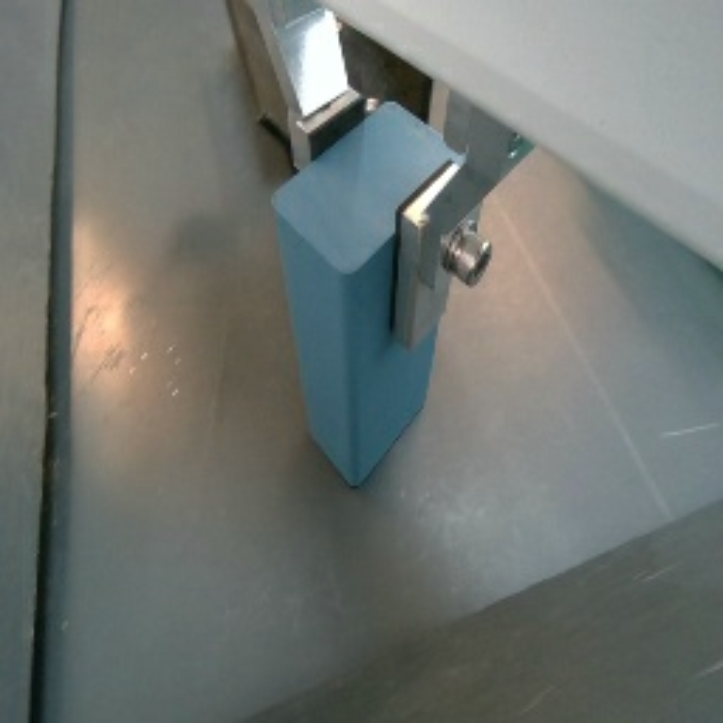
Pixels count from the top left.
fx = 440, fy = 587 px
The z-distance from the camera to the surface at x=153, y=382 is 0.212 m.
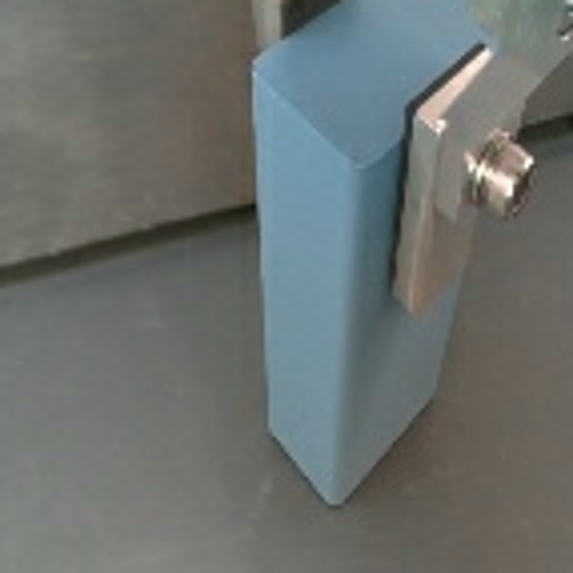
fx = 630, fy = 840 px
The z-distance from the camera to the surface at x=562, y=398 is 0.203 m.
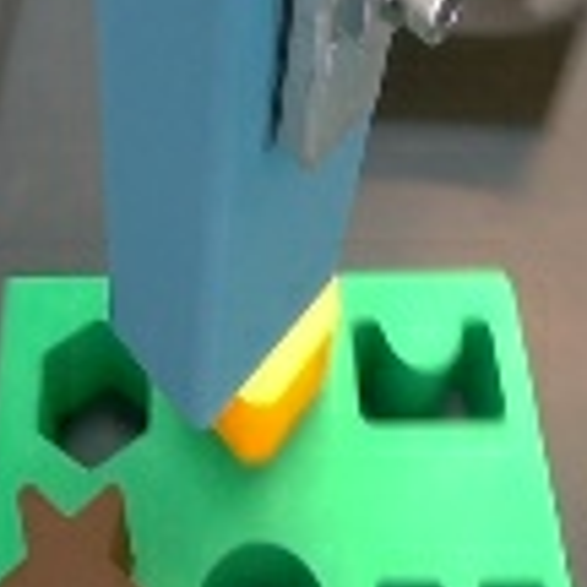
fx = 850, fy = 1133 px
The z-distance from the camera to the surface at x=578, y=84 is 0.524 m.
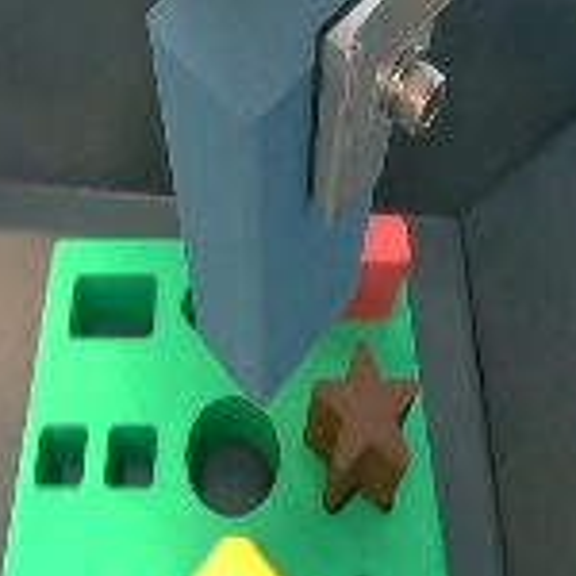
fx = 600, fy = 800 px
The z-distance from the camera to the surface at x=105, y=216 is 0.456 m.
